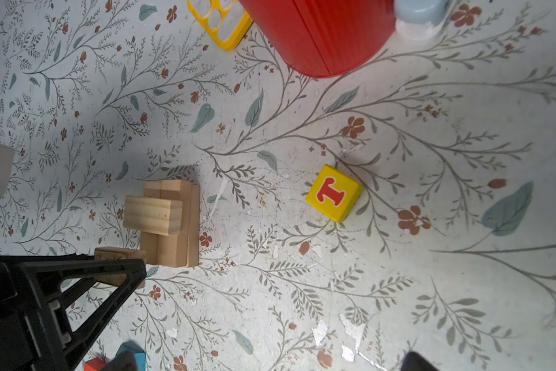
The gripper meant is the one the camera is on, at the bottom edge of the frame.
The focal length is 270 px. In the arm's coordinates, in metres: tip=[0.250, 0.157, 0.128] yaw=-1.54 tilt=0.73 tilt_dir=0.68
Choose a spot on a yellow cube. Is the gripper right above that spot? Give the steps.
Yellow cube: pixel (334, 193)
Spot straight below the gripper: (341, 300)
Error right in the image ≈ 0.001 m
Error up in the image ≈ 0.073 m
Image right, in the arm's axes = (cos(yaw), sin(yaw)) = (cos(-1.54), sin(-1.54)) = (0.031, -1.000)
Image up, in the arm's axes = (-sin(yaw), cos(yaw)) = (1.000, 0.031)
Move = error right * image right + error up * image up = 0.001 * (0.031, -1.000) + 0.073 * (1.000, 0.031) = (0.073, 0.001) m
Goal = tip + move = (0.250, 0.157) + (0.073, 0.001) = (0.323, 0.158) m
Distance to move = sqrt(0.073^2 + 0.001^2) = 0.073 m
Lined up (within 0.02 m)? 0.073 >= 0.02, so no
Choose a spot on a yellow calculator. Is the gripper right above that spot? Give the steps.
Yellow calculator: pixel (216, 8)
Spot straight below the gripper: (341, 300)
Error right in the image ≈ -0.106 m
Error up in the image ≈ 0.247 m
Image right, in the arm's axes = (cos(yaw), sin(yaw)) = (cos(-1.54), sin(-1.54)) = (0.031, -1.000)
Image up, in the arm's axes = (-sin(yaw), cos(yaw)) = (1.000, 0.031)
Move = error right * image right + error up * image up = -0.106 * (0.031, -1.000) + 0.247 * (1.000, 0.031) = (0.244, 0.114) m
Goal = tip + move = (0.250, 0.157) + (0.244, 0.114) = (0.494, 0.271) m
Distance to move = sqrt(0.244^2 + 0.114^2) = 0.269 m
Lined up (within 0.02 m)? 0.269 >= 0.02, so no
